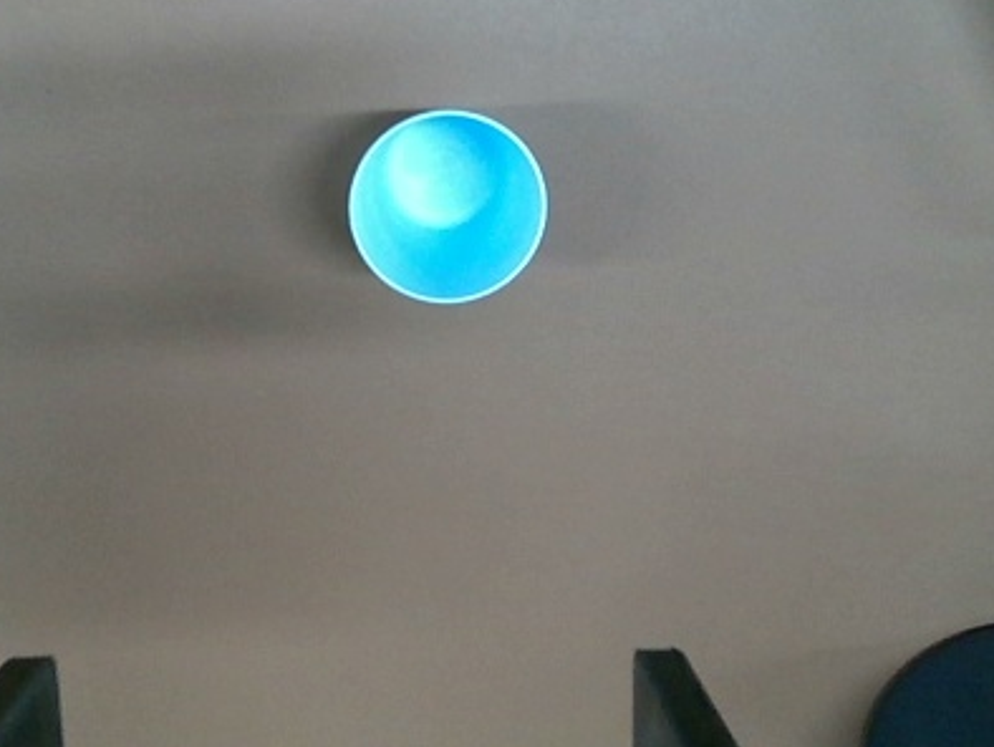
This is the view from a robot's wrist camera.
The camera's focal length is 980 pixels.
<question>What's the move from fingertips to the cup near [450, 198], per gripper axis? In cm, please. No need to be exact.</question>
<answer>Right: 3 centimeters, up: 8 centimeters, forward: 30 centimeters</answer>
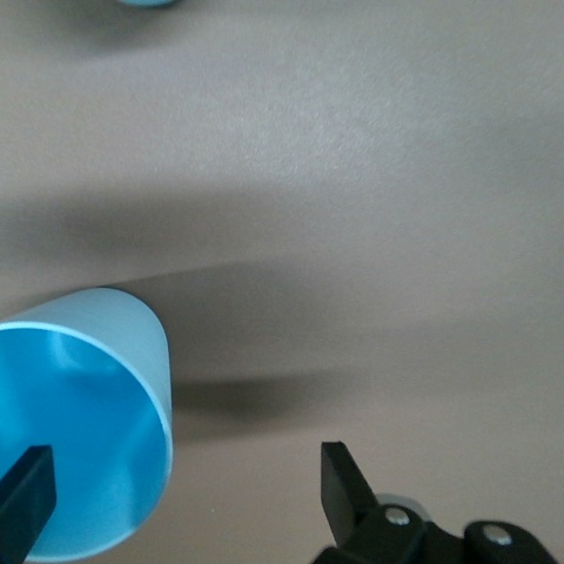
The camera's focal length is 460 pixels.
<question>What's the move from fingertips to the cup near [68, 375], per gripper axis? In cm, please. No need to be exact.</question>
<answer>Left: 6 centimeters, up: 1 centimeter, forward: 5 centimeters</answer>
